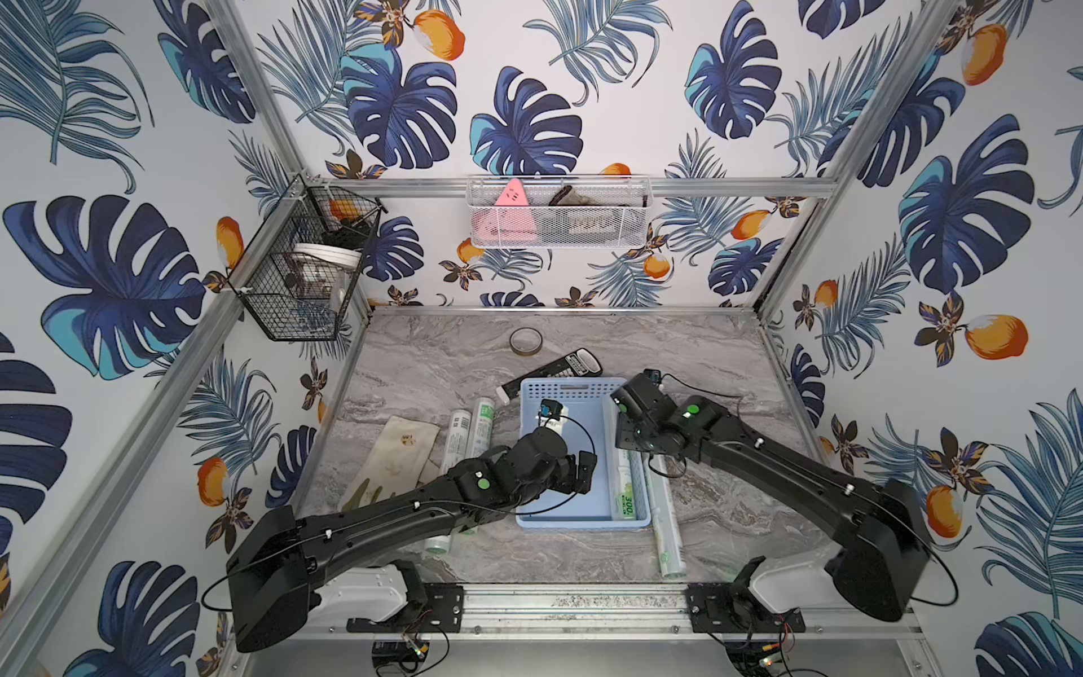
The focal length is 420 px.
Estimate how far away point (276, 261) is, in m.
0.80
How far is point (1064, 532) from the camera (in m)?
0.54
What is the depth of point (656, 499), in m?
0.85
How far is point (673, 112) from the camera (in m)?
0.86
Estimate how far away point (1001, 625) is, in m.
0.61
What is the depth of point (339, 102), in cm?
83.1
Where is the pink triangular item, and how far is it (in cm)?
(511, 220), 88.6 cm
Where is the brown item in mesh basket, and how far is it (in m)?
(567, 196), 0.919 m
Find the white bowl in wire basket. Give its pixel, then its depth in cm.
(307, 258), 79.4 cm
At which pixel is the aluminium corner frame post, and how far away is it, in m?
(932, 24), 0.712 m
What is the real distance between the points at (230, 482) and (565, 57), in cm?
98.1
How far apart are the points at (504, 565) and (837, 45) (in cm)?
114.4
